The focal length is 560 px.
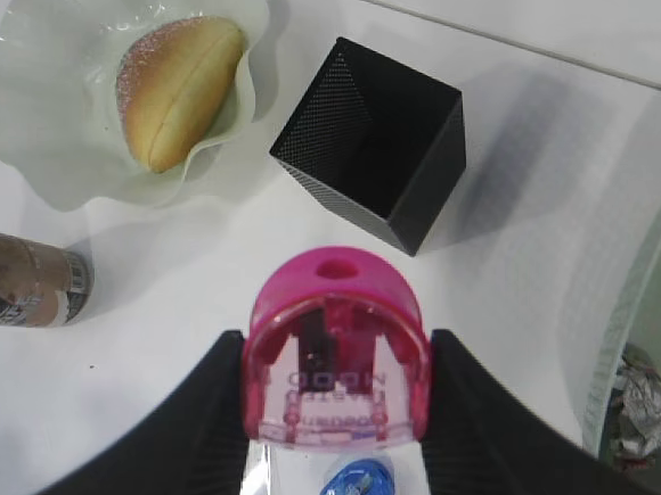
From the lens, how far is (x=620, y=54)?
35.3 centimetres

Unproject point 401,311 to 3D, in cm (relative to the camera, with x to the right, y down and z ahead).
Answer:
(1.3, 1.2, 10.2)

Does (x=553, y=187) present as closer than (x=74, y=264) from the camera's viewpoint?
Yes

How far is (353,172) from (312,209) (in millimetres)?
39

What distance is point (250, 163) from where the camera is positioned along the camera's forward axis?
1.331ft

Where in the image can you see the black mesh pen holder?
[376, 148]

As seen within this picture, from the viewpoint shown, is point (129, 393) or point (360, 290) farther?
point (129, 393)

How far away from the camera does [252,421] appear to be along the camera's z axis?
110mm

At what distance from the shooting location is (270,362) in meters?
0.104

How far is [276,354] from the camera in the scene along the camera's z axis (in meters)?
0.103

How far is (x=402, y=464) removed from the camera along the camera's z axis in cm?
33.9

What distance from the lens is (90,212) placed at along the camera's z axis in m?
0.433

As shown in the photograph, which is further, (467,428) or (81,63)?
(81,63)

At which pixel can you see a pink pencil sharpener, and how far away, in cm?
(336, 354), 10.3 cm

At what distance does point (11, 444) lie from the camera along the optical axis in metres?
0.412

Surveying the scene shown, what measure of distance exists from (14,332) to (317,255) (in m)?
0.403

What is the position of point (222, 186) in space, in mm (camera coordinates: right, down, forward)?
(-79, -45, 408)

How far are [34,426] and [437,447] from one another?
1.287 feet

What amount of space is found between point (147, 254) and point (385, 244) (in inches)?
6.93
